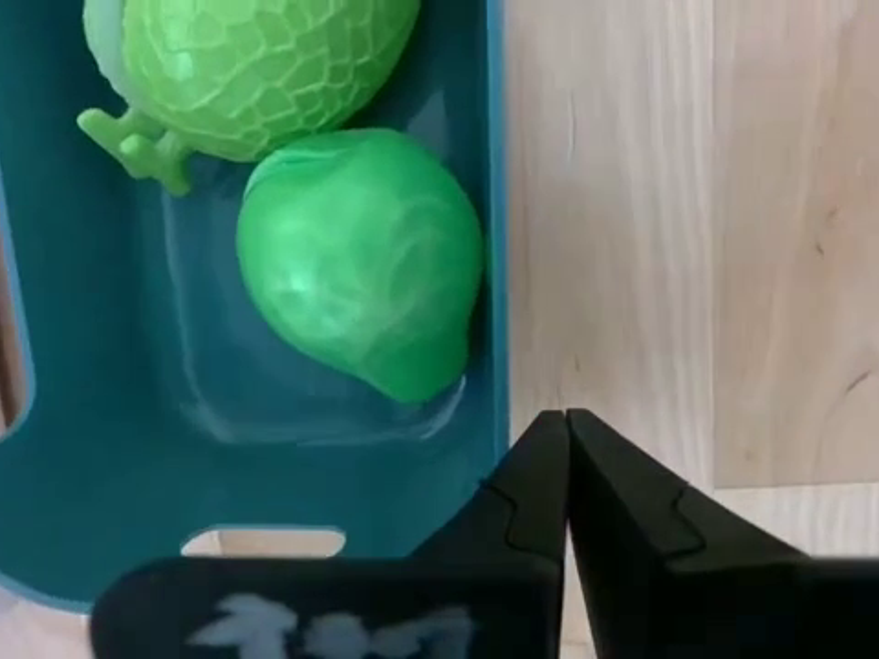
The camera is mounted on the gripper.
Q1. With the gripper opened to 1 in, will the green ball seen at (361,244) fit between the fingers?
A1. no

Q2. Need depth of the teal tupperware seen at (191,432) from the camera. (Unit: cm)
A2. It's 15.4 cm away.

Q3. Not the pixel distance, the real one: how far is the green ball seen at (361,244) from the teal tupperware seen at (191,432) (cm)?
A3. They're about 8.2 cm apart.

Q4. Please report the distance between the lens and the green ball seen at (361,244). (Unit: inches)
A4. It's about 4.3 in away.

